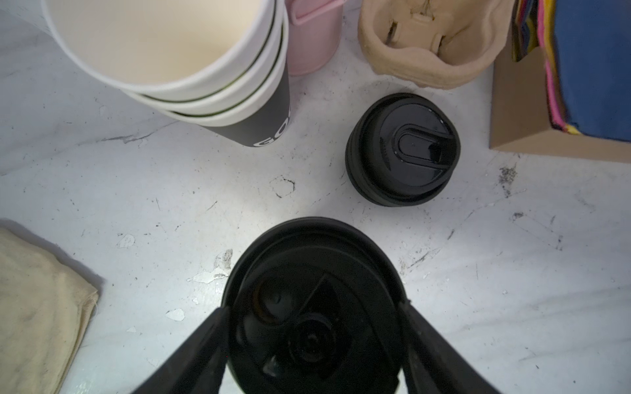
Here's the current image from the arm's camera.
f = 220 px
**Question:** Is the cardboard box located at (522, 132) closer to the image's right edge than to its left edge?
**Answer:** yes

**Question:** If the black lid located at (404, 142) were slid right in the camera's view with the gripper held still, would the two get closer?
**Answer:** no

